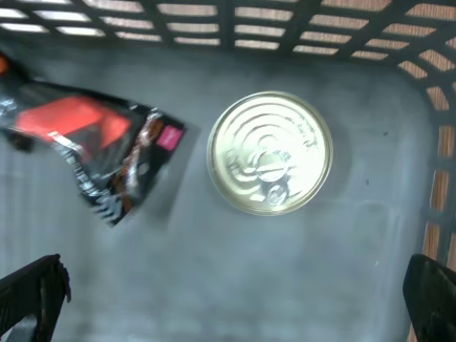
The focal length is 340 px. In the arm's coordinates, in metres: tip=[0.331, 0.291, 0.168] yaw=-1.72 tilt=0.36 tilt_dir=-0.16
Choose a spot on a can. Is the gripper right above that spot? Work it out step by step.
Can: pixel (270, 141)
Going straight down, the gripper lands at: (233, 190)
Offset right in the image ≈ 0.023 m
Offset up in the image ≈ 0.031 m
Image right, in the arm's axes = (cos(yaw), sin(yaw)) = (cos(-1.72), sin(-1.72)) = (-0.149, -0.989)
Image up, in the arm's axes = (-sin(yaw), cos(yaw)) = (0.989, -0.149)
Move = offset right × image right + offset up × image up = 0.023 × (-0.149, -0.989) + 0.031 × (0.989, -0.149) = (0.027, -0.027) m
New position = tip + move = (0.331, 0.291) + (0.027, -0.027) = (0.358, 0.264) m
Length of the move = √(0.027² + (-0.027)²) = 0.038 m
Lined up (within 0.02 m)? 0.038 ≥ 0.02, so no
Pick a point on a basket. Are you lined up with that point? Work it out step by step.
Basket: pixel (419, 48)
Going straight down, the gripper lands at: (233, 190)
Offset right in the image ≈ 0.100 m
Offset up in the image ≈ 0.083 m
Image right, in the arm's axes = (cos(yaw), sin(yaw)) = (cos(-1.72), sin(-1.72)) = (-0.149, -0.989)
Image up, in the arm's axes = (-sin(yaw), cos(yaw)) = (0.989, -0.149)
Move = offset right × image right + offset up × image up = 0.100 × (-0.149, -0.989) + 0.083 × (0.989, -0.149) = (0.067, -0.111) m
New position = tip + move = (0.331, 0.291) + (0.067, -0.111) = (0.398, 0.180) m
Length of the move = √(0.067² + (-0.111)²) = 0.130 m
Lined up (within 0.02 m)? 0.130 ≥ 0.02, so no
